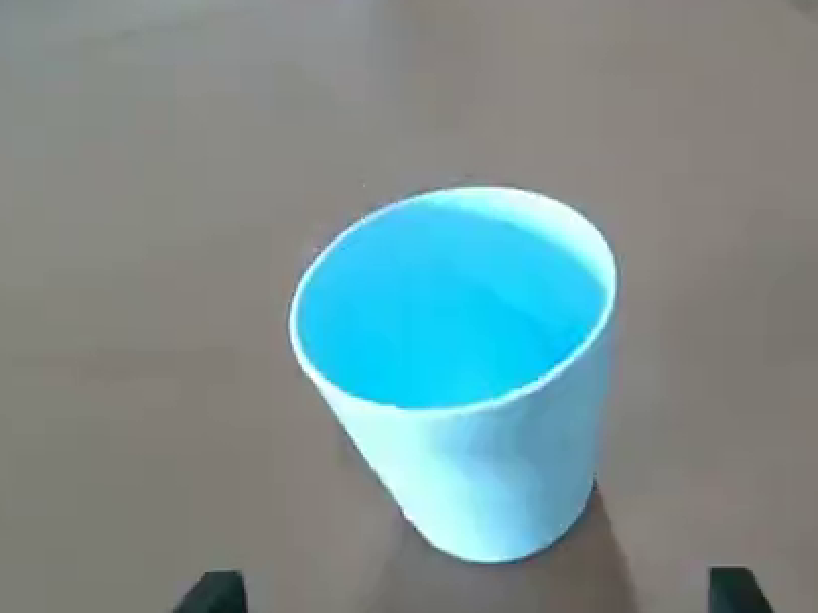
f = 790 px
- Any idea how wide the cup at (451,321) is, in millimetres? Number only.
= 73
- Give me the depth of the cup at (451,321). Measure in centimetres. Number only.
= 23.0
